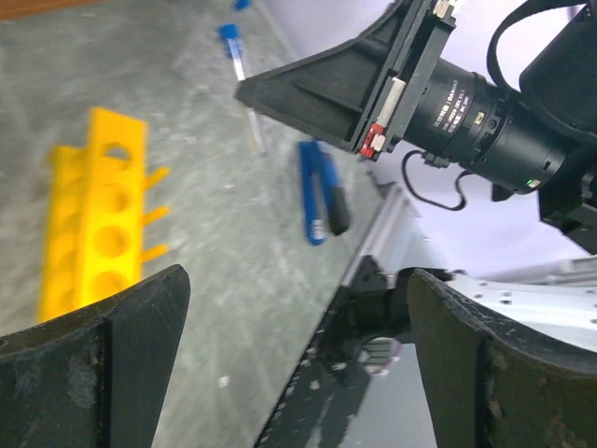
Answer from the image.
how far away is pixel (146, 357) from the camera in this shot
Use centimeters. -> 11.4 cm
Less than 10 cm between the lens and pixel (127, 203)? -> no
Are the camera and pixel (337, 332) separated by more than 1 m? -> no
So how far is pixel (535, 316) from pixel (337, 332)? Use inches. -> 9.5 in
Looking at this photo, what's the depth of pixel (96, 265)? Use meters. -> 0.270 m
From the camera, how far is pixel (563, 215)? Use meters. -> 0.252 m
